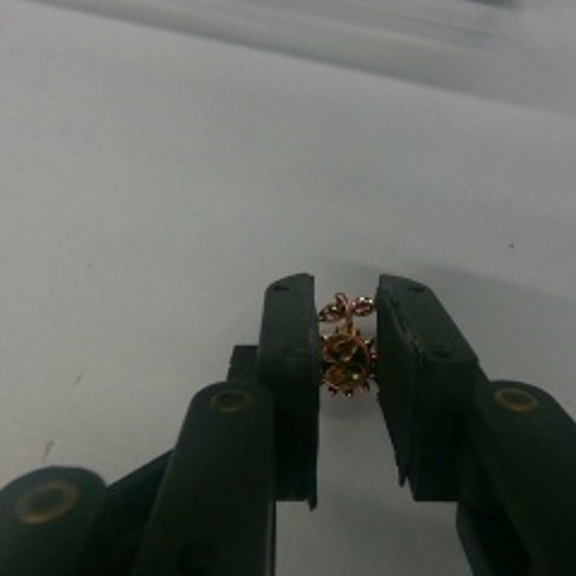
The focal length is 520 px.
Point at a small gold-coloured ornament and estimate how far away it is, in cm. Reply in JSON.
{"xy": [346, 354], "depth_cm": 9.6}
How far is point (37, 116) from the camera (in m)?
0.136
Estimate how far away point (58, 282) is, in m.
0.131
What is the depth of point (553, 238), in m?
0.119
